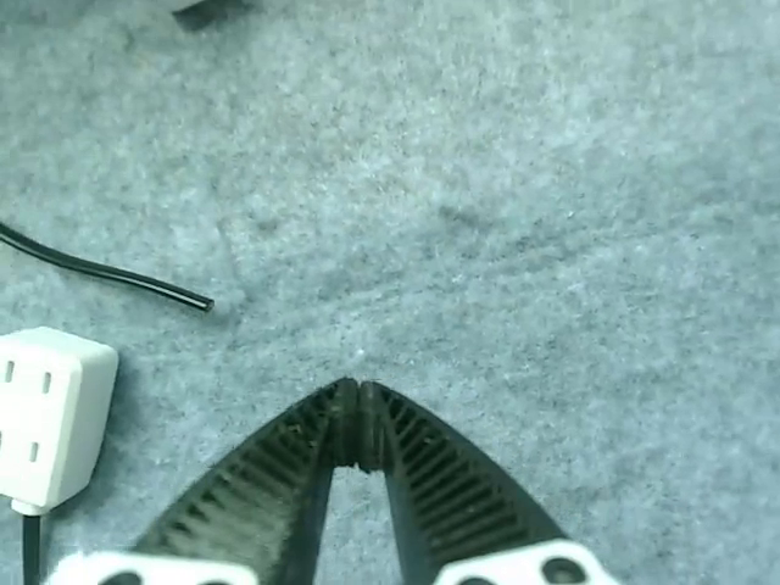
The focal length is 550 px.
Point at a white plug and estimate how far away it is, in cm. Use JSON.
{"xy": [57, 377], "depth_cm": 15.8}
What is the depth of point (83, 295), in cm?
18.6
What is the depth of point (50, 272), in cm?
18.8
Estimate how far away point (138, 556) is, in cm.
7.6
